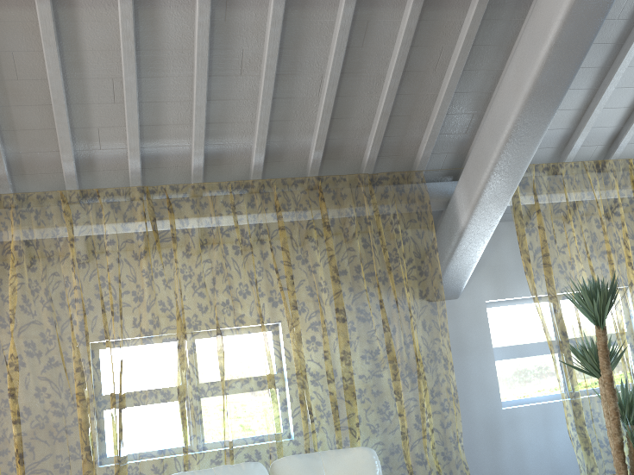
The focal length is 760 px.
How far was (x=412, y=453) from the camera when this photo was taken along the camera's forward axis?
10.3 metres

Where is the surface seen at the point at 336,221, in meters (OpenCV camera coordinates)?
(0.30, -0.23, 11.57)

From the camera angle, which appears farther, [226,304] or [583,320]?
[583,320]

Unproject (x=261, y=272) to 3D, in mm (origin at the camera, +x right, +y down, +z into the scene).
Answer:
(-817, 524, 11334)

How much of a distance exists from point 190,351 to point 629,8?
768 centimetres

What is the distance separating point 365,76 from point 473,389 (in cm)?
289

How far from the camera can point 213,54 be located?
4.69 metres

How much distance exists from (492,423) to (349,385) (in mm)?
8492

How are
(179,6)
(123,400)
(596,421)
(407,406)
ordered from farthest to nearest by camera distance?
1. (123,400)
2. (596,421)
3. (407,406)
4. (179,6)

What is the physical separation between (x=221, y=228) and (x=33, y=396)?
3.49 metres

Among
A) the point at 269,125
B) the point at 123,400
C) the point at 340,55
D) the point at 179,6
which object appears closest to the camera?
the point at 179,6

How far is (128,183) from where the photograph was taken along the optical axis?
17.8 feet

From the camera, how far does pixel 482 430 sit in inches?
251

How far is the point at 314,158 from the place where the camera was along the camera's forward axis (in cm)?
553

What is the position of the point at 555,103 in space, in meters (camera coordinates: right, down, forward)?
(1.50, -0.85, 4.83)

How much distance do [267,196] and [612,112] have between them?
20.0 ft

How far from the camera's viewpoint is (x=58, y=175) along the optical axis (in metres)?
5.23

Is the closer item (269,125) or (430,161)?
(269,125)

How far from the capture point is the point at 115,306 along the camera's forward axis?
35.8 ft

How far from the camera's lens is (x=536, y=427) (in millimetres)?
6496

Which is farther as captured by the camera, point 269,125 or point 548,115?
point 269,125

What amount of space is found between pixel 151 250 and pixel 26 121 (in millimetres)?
6663

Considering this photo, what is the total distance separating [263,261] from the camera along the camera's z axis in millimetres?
10866
